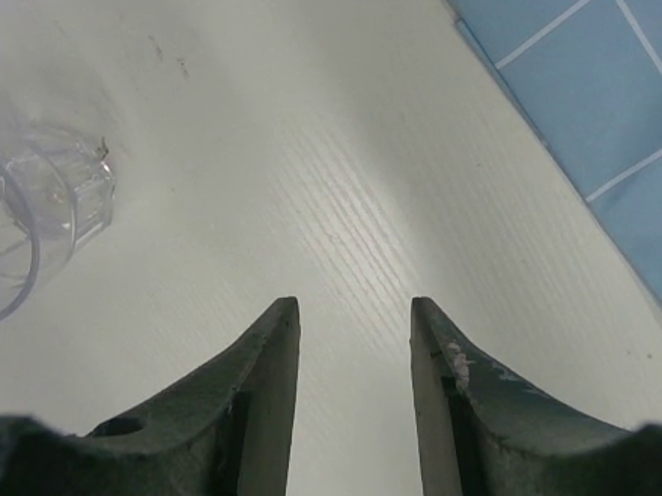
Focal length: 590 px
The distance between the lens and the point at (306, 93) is 11.5 in.
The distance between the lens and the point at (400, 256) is 12.4 in.
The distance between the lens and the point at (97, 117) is 12.2 in.
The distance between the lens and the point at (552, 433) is 2.6 in.
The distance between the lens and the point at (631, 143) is 11.1 in.
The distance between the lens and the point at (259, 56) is 11.4 in.
